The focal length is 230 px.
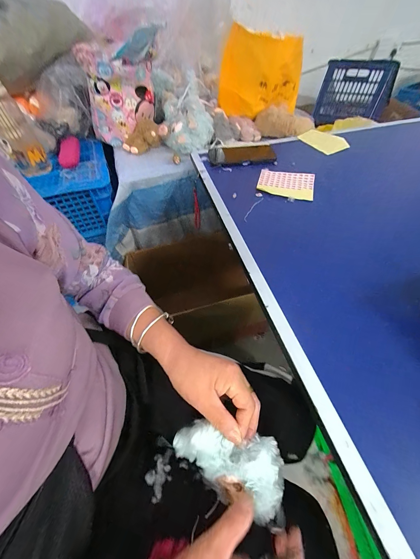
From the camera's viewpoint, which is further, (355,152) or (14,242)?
(355,152)

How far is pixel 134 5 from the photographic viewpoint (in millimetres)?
689

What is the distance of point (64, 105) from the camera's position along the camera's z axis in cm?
67.0

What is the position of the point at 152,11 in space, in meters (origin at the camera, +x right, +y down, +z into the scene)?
(-0.163, -0.764, 0.664)

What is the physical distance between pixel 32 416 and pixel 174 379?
0.464 feet

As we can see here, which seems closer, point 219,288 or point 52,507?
point 52,507

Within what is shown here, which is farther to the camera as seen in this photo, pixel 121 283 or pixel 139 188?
pixel 139 188

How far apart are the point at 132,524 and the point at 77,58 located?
1.016 m

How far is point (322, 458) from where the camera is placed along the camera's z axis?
0.623 metres

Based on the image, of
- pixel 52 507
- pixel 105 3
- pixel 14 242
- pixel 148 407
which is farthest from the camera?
pixel 105 3

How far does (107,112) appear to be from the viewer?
640 mm

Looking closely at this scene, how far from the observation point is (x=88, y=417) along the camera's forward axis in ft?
0.948

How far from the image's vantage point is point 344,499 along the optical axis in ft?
1.857

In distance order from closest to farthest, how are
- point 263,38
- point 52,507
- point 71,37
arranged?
point 52,507 → point 263,38 → point 71,37

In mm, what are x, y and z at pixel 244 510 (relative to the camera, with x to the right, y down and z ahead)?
(34, 229, 230)

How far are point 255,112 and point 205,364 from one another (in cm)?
74.6

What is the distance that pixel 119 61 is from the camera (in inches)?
21.95

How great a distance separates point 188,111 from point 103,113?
235mm

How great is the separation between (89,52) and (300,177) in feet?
1.952

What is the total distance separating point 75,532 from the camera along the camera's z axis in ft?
0.873

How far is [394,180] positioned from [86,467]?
923mm

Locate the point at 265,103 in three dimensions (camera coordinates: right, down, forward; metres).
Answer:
(0.158, -0.506, 0.668)

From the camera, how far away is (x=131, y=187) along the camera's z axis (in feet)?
2.016
